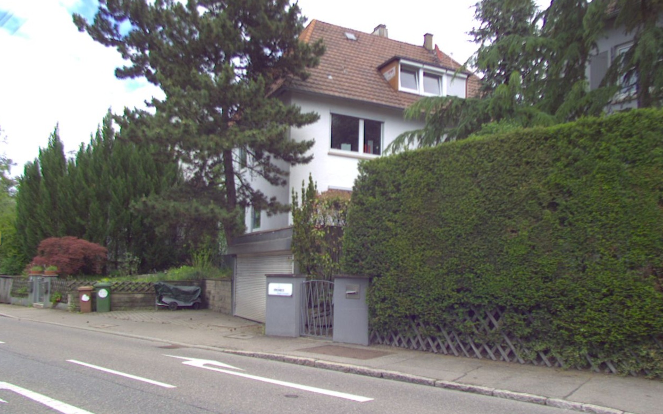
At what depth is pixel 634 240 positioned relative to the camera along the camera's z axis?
7.13m

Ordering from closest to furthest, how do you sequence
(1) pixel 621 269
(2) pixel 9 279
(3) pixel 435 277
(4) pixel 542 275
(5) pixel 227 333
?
(1) pixel 621 269 < (4) pixel 542 275 < (3) pixel 435 277 < (5) pixel 227 333 < (2) pixel 9 279

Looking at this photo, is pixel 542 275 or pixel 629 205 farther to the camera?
pixel 542 275

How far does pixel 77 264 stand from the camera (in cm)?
2446

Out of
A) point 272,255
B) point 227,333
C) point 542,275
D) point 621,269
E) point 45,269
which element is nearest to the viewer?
point 621,269

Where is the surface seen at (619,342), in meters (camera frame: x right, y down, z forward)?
(3.92, 1.80, 7.21)

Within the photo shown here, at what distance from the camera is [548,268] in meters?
7.81

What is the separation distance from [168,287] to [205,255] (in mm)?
6319

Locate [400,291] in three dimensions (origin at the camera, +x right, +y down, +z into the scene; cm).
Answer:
(124, 150, 956)

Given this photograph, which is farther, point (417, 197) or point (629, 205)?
point (417, 197)

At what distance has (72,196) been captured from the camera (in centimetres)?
2397

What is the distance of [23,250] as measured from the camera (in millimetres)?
23497

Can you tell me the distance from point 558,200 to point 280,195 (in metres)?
12.3

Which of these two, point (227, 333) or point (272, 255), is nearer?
point (227, 333)

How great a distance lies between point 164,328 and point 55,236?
12.9 m

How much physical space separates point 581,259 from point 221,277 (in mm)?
15539

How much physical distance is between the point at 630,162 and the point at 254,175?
1617 cm

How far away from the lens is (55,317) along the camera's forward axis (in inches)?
695

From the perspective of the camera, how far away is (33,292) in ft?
69.1

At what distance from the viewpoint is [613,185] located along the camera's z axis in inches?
292

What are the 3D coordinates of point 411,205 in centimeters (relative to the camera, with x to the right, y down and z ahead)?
(141, -1, 948)

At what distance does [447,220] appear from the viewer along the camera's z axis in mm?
8966

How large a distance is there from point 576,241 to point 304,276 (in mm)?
5955
